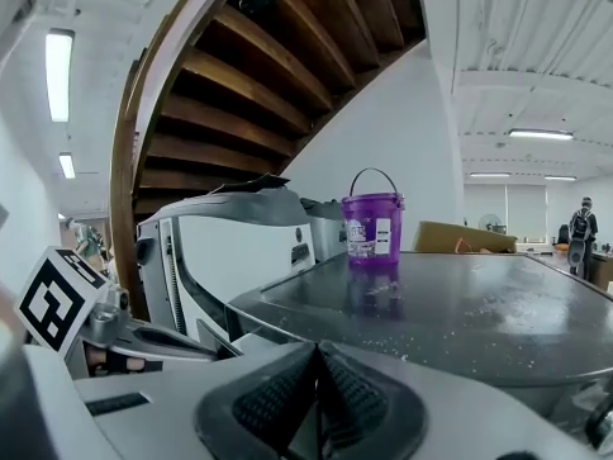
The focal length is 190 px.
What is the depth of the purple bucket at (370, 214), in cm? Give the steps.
Actual size ≈ 13.7 cm
Edge pixels: (345, 216), (400, 216)
Size in pixels = 400 - 345 = 55 px
Depth = focal length · actual size / size in pixels = 190 · 13.7 / 55 = 47.3 cm
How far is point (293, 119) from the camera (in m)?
1.350
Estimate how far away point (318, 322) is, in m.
0.209
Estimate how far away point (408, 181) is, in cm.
135.3
